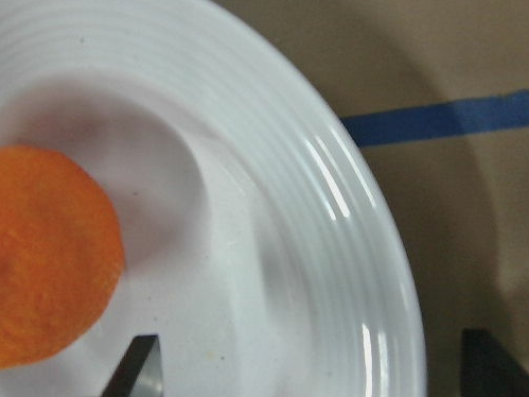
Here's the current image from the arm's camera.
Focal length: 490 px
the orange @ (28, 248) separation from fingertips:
90 millimetres
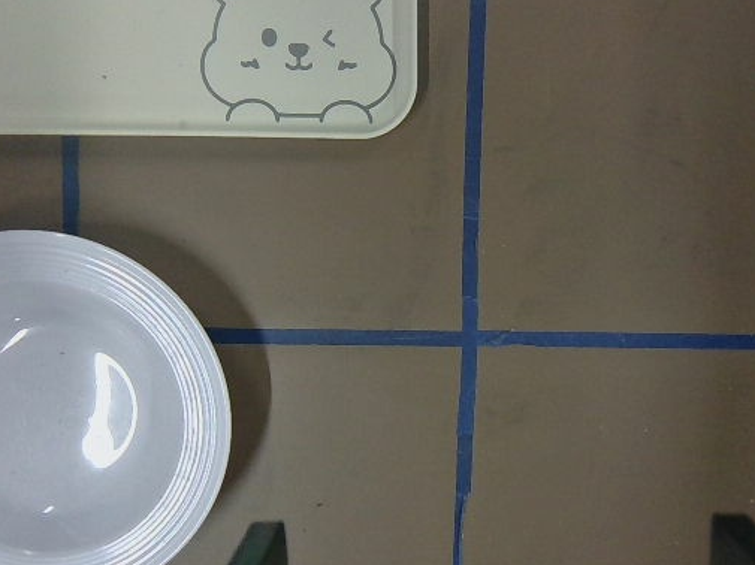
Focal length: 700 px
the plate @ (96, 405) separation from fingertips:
350 millimetres
